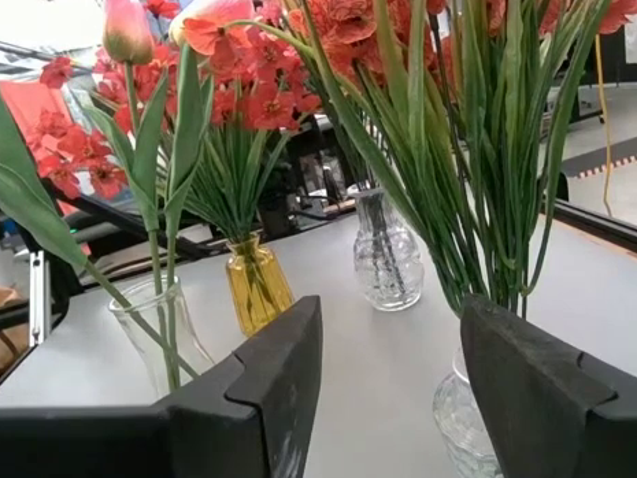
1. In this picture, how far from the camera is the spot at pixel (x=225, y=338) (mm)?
Roughly 508 millimetres.
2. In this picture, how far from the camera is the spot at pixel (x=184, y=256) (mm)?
Roughly 771 millimetres.
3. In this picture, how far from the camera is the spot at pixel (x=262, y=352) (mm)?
Roughly 75 millimetres.
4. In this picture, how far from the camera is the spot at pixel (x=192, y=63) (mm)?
Roughly 248 millimetres.
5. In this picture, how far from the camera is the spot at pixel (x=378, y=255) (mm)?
Roughly 455 millimetres.
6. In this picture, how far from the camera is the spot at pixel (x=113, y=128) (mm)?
Roughly 303 millimetres.
